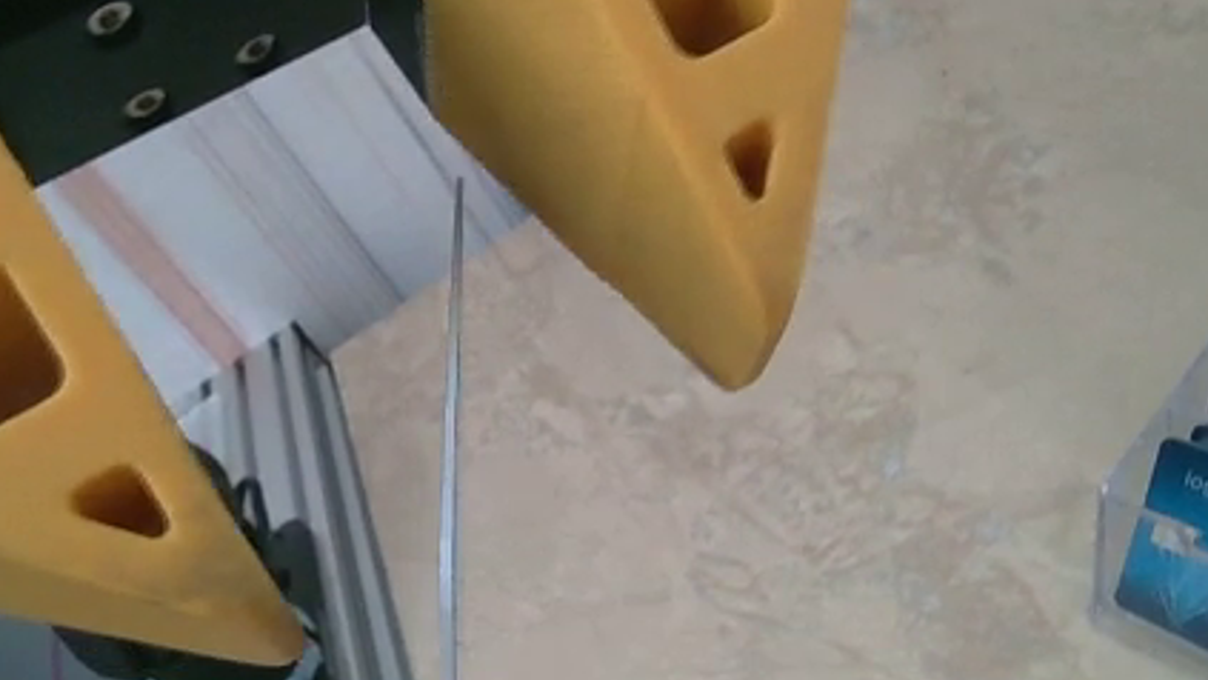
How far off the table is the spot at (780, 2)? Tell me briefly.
It's 29.2 cm up.
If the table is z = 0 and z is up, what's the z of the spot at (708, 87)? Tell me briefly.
Its height is 29.1 cm.
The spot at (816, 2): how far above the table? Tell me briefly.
Its height is 29.0 cm.
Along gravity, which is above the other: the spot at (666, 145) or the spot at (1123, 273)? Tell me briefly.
The spot at (666, 145) is higher.
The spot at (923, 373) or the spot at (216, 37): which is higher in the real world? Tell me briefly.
The spot at (216, 37) is higher.
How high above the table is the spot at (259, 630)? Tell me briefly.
Its height is 28.7 cm.
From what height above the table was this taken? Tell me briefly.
The camera is at 33.4 cm.
